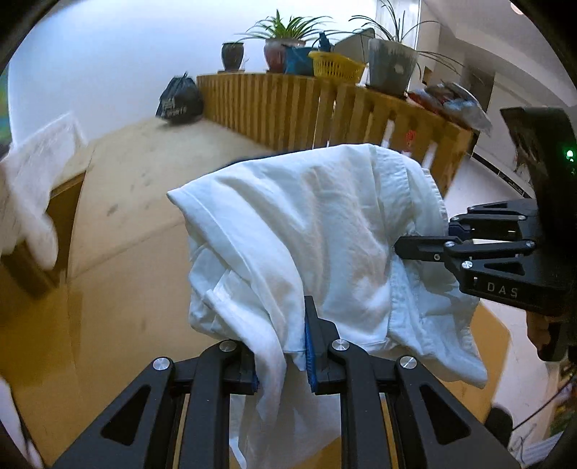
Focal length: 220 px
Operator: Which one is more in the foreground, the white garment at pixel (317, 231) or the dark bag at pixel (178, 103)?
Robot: white garment
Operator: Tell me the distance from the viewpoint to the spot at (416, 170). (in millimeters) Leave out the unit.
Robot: 141
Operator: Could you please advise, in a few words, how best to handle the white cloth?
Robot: Grip it gently and avoid snagging.
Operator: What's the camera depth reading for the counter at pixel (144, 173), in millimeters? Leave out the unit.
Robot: 590
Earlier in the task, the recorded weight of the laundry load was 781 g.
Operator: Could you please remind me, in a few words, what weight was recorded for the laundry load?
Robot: It was 781 g.
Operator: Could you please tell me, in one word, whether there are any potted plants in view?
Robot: Yes
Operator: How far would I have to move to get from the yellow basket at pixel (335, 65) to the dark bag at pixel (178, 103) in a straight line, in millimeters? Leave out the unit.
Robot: 886
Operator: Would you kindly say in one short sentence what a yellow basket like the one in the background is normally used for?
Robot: It is normally used for holding or storing small items.
